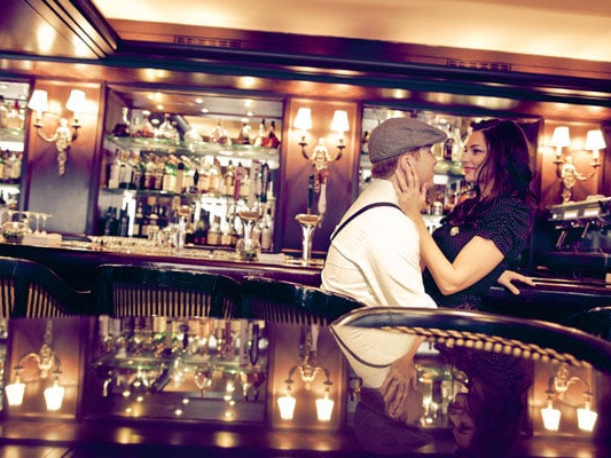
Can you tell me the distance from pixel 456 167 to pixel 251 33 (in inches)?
90.8

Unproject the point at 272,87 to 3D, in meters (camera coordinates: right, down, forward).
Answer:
(-0.29, -1.24, 4.64)

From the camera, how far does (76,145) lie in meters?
4.78

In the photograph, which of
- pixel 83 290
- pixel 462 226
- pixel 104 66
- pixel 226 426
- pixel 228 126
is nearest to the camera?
pixel 226 426

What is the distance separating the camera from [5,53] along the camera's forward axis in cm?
443

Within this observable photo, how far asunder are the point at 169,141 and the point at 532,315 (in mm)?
3530

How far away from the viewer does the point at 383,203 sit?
1600mm

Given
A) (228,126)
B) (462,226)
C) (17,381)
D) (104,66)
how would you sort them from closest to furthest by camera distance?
(17,381)
(462,226)
(104,66)
(228,126)

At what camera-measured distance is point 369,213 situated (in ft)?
5.23

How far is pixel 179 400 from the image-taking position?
528 mm

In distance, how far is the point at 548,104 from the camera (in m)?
4.64

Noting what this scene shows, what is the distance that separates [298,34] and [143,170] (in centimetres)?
195

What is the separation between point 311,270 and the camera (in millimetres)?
2701

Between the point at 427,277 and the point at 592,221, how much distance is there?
9.75 feet

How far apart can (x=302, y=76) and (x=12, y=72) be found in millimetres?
2672

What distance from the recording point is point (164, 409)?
0.49m

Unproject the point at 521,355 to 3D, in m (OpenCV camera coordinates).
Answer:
(0.35, 0.21, 0.88)

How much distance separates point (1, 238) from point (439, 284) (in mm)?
2713

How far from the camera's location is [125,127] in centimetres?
491

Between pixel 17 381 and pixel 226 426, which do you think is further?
pixel 17 381

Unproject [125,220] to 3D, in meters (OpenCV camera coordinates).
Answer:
(-1.78, -0.08, 5.18)

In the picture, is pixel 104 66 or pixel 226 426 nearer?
pixel 226 426

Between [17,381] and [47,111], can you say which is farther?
[47,111]
